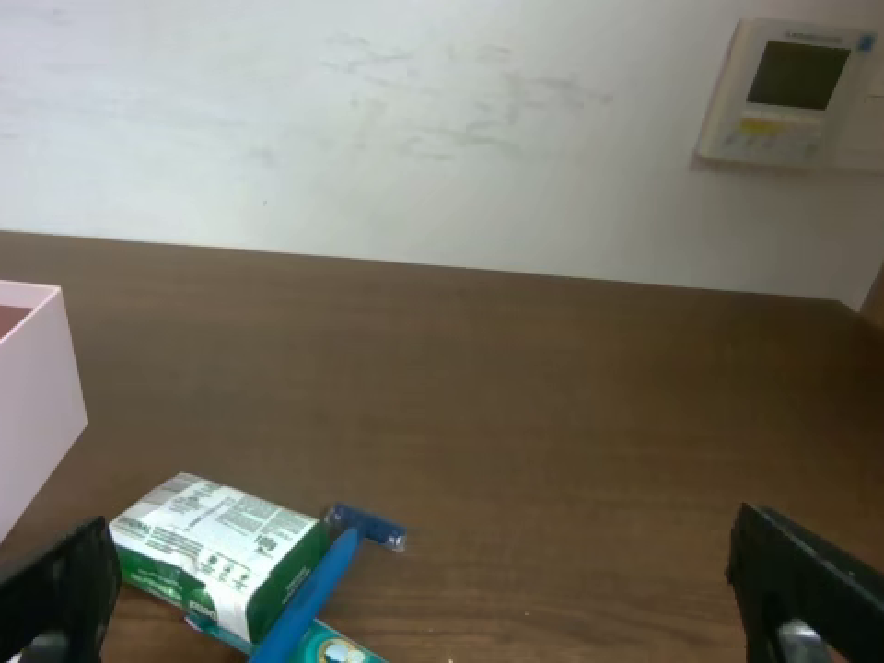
**Question:** What would you say the width of the green-and-white box is?
**Answer:** 5.4 cm

**Question:** distance from camera to the green-and-white box?
**Answer:** 24.8 cm

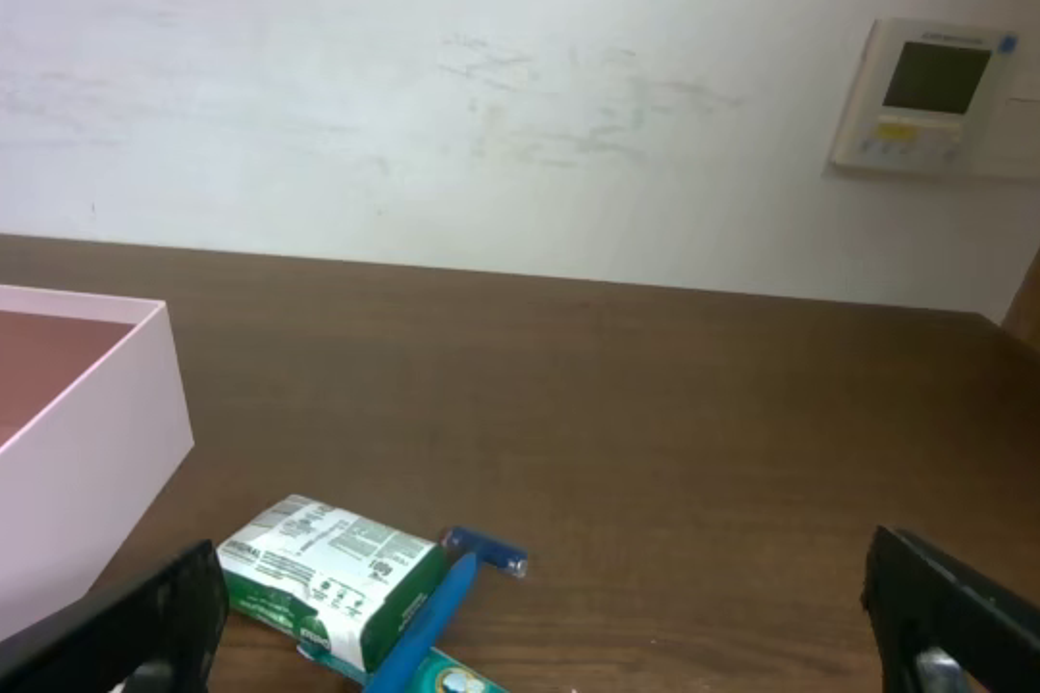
**Question:** What would you say the width of the green-white box is?
**Answer:** 5.4 cm

**Question:** distance from camera to the green-white box?
**Answer:** 24.8 cm

